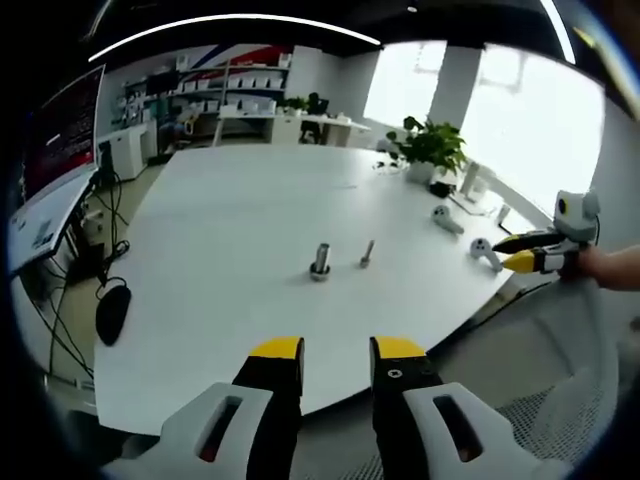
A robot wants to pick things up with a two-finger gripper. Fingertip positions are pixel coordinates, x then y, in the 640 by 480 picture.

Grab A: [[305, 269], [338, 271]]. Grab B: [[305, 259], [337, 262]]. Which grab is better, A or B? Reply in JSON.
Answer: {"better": "B", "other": "misses"}

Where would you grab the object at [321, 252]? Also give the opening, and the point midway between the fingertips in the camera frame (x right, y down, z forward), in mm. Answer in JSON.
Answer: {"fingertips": [[310, 259], [332, 262]], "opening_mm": 36, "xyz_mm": [-22, 27, 354]}

